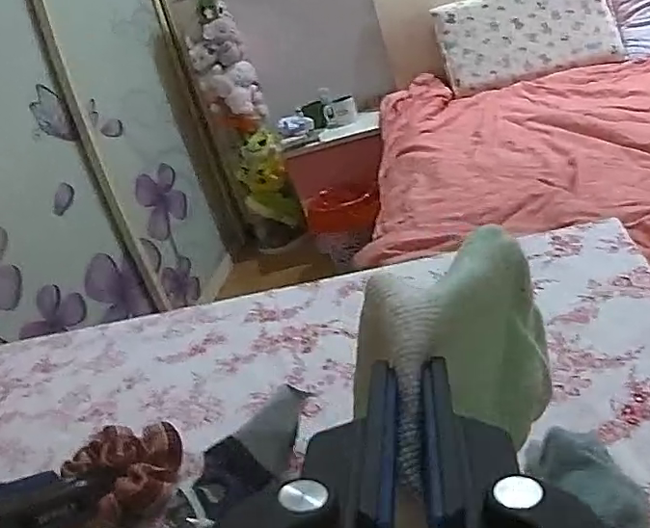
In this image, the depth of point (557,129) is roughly 151.5 cm.
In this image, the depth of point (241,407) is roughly 41.8 cm.
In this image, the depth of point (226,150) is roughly 257.5 cm.
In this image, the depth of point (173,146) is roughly 236.1 cm.
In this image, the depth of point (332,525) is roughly 7.9 cm.
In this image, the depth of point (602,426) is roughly 28.8 cm.
